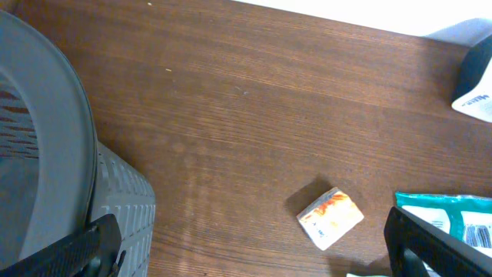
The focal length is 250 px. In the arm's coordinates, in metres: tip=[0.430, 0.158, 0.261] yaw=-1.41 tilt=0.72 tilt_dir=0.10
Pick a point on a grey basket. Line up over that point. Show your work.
Grey basket: pixel (58, 165)
Where the gripper would land: (234, 211)
Error right in the picture ≈ -0.065 m
Error up in the picture ≈ 0.020 m
Picture right, in the arm's axes = (cos(yaw), sin(yaw)) = (cos(-1.41), sin(-1.41)) = (0.160, -0.987)
Picture up, in the arm's axes = (-sin(yaw), cos(yaw)) = (0.987, 0.160)
Move = error right × picture right + error up × picture up = -0.065 × (0.160, -0.987) + 0.020 × (0.987, 0.160) = (0.009, 0.067) m
Target = tip + move = (0.430, 0.158) + (0.009, 0.067) = (0.439, 0.225) m
Length of the move = √(0.009² + 0.067²) = 0.068 m
Lined up before the move (within 0.02 m)? 0.068 ≥ 0.02, so no
